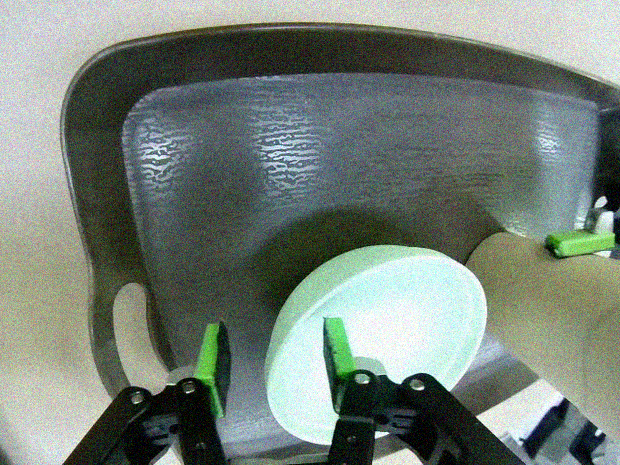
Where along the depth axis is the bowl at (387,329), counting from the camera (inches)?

7.0

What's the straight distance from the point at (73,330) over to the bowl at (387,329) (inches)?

6.8

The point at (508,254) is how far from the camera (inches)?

7.3

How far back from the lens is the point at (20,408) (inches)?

6.7

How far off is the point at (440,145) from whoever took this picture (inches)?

6.9

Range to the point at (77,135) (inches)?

4.4

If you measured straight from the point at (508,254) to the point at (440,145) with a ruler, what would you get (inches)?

3.0

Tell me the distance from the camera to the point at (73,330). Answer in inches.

6.4

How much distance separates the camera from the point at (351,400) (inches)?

3.9

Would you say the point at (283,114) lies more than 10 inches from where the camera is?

No

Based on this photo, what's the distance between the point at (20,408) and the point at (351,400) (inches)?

9.3

